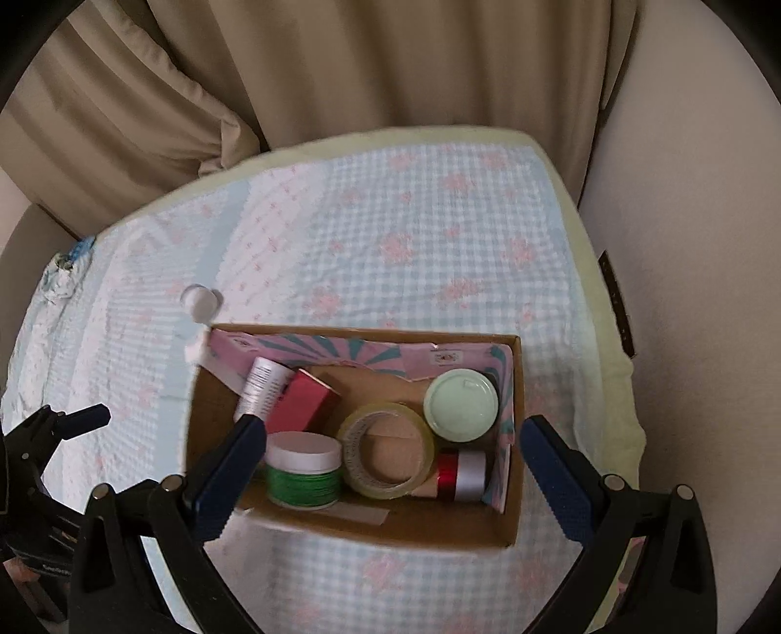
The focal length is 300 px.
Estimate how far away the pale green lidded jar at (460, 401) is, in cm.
26.4
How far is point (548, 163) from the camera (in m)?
0.411
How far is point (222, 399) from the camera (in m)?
0.285
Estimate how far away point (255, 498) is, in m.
0.216
